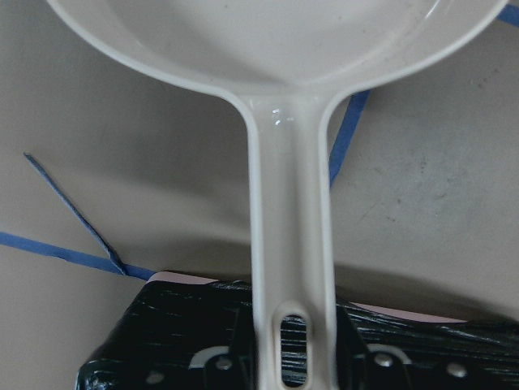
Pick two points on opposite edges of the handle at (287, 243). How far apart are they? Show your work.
Physical span ~ 2.9 cm
Opposite edges: (252, 245), (330, 242)
Span in pixels = sqrt((330 - 252)**2 + (245 - 242)**2) = 78 px
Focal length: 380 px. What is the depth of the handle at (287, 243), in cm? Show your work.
Depth = focal length * physical span / span in pixels = 380 * 2.9 / 78 = 14.1 cm
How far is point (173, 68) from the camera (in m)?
0.159
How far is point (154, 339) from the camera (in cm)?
20.2
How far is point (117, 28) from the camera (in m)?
0.160
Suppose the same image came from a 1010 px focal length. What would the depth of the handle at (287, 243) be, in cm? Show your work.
Depth = focal length * physical span / span in pixels = 1010 * 2.9 / 78 = 37.6 cm
